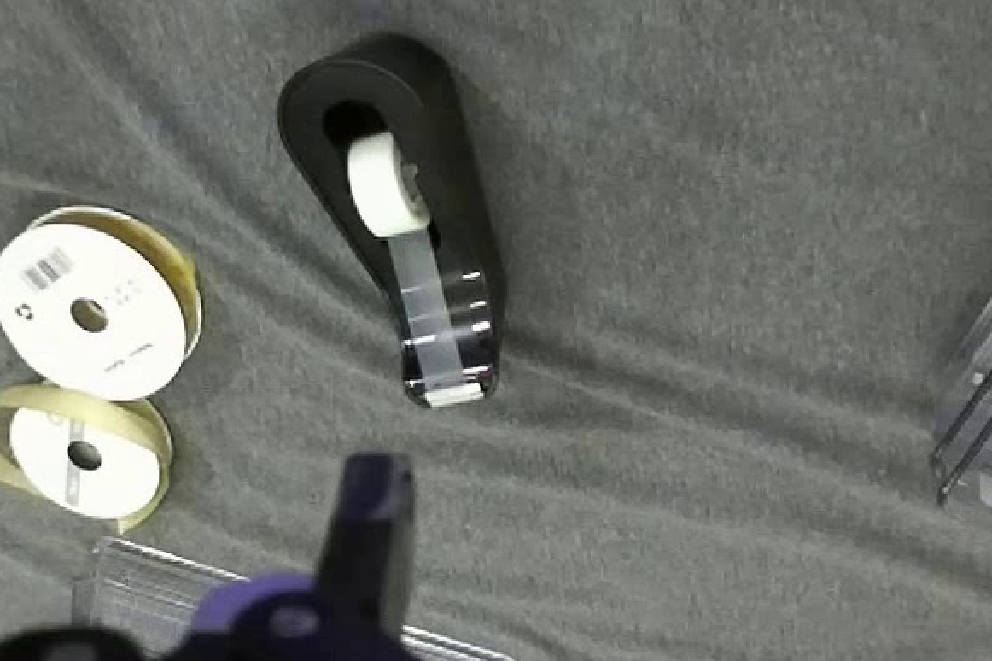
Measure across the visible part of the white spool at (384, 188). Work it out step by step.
Real span ≈ 4.3 cm
Edge pixels: (365, 136), (401, 234)
Apparent span = √((401 - 365)² + (234 - 136)²) = 104 px
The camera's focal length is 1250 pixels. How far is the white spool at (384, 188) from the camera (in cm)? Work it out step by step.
Distance = focal length × real span / apparent span = 1250 × 4.3 / 104 = 51.7 cm
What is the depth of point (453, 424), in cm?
63.8
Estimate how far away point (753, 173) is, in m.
0.54
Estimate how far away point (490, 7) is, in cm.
52.0
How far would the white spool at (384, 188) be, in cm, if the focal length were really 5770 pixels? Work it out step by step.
Distance = focal length × real span / apparent span = 5770 × 4.3 / 104 = 238.6 cm
